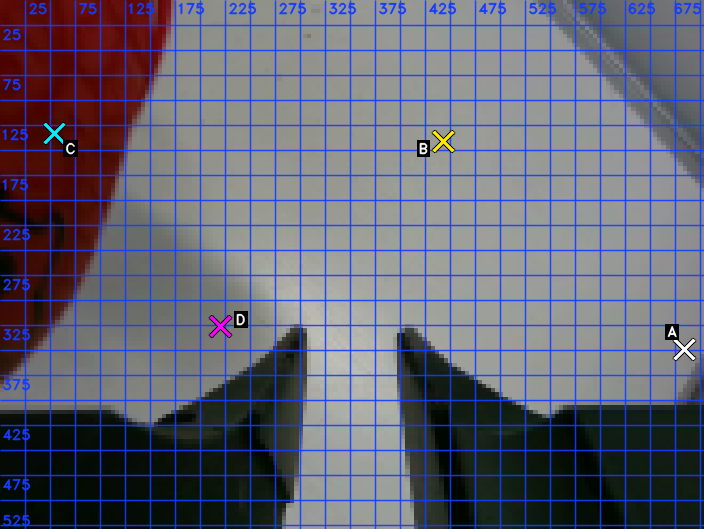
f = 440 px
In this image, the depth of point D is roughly 0.349 meters.
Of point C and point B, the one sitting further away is point B.
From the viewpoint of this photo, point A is 0.465 meters away.
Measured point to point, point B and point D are 0.260 meters apart.
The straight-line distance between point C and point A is 0.584 meters.
